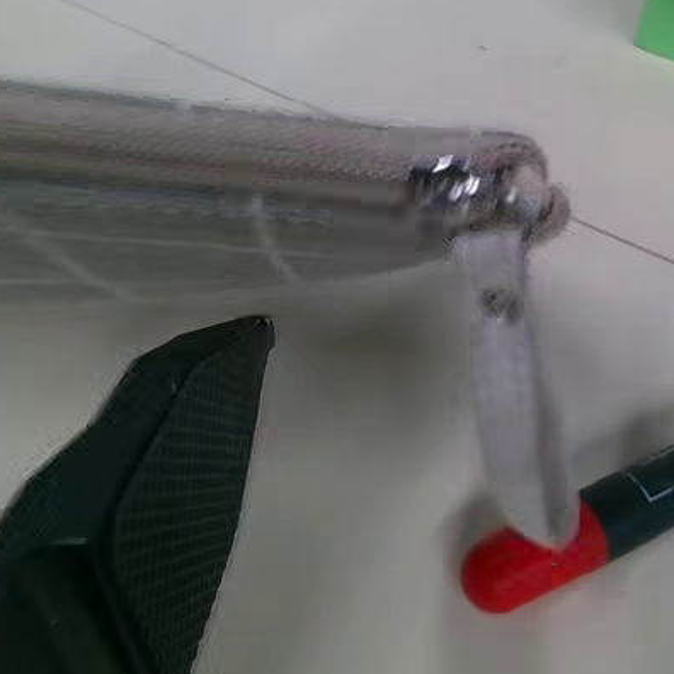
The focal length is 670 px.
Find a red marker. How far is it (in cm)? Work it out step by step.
Location: (623, 526)
Edges: (598, 482), (633, 549)
Span in the image = sqrt((633 - 598)^2 + (549 - 482)^2) = 76 px
Real span: about 1.7 cm
Depth = focal length * real span / span in the image = 670 * 1.7 / 76 = 15.0 cm
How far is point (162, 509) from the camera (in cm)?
6.4
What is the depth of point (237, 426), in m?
0.084
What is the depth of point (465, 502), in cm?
16.9
